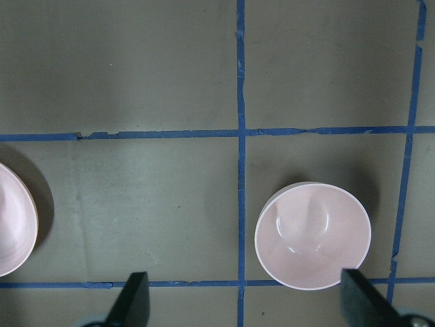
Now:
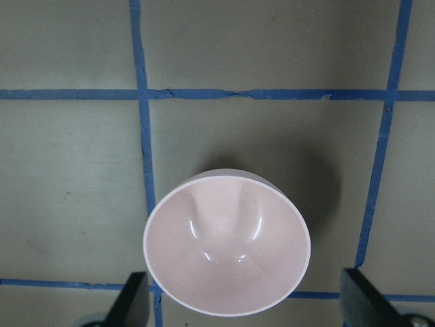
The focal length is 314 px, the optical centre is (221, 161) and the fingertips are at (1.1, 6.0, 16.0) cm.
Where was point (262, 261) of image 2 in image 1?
[328, 252]
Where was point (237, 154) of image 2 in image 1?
[307, 172]
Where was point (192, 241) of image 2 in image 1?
[275, 239]
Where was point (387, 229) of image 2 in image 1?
[413, 225]
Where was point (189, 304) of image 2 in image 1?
[282, 282]
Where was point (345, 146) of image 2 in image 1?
[382, 164]
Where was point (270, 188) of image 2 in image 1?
[339, 192]
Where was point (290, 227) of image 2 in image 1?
[352, 223]
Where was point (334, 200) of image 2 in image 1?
[375, 204]
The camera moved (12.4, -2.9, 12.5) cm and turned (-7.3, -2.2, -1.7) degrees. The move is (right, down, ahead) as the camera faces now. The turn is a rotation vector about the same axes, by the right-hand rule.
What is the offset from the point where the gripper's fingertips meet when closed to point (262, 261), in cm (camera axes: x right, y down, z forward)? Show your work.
In image 1: (328, 252)
Lens distortion: small
With the camera's turn undone = (328, 252) rotated by (7.3, 2.2, 1.7) degrees = (336, 214)
Shift in x = 336 - 262 = 74 px
Pixels from centre = 336 - 221 = 115 px
Depth = (focal length * move right - pixels from centre * move ahead) / shift = (314 * 12.4 - 115 * 12.5) / 74 = (3893.6 - 1437.5) / 74 = 2456.1 / 74 = 33.2 cm
Right of the camera = (x - centre x) * depth / focal length = (262 - 221) * 33.2 / 314 = 4.3 cm
Down from the camera = (y - centre y) * depth / focal length = (261 - 161) * 33.2 / 314 = 10.6 cm
Offset = (right, down, depth) - fingertips = (4.3, 10.6, 33.2) - (1.1, 6.0, 16.0) = (3.2, 4.6, 17.2) cm
Would closing now pinch that exact spot? no
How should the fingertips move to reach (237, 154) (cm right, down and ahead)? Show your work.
In image 1: (307, 172)
Lens distortion: small
With the camera's turn undone = (307, 172) rotated by (7.3, 2.2, 1.7) degrees = (321, 135)
Shift in x = 321 - 237 = 84 px
Pixels from centre = 321 - 221 = 100 px
Depth = (focal length * move right - pixels from centre * move ahead) / shift = (314 * 12.4 - 100 * 12.5) / 84 = (3893.6 - 1250) / 84 = 2643.6 / 84 = 31.5 cm
Right of the camera = (x - centre x) * depth / focal length = (237 - 221) * 31.5 / 314 = 1.6 cm
Down from the camera = (y - centre y) * depth / focal length = (154 - 161) * 31.5 / 314 = -0.7 cm
Offset = (right, down, depth) - fingertips = (1.6, -0.7, 31.5) - (1.1, 6.0, 16.0) = (0.5, -6.7, 15.5) cm
Would closing now pinch that exact spot? no
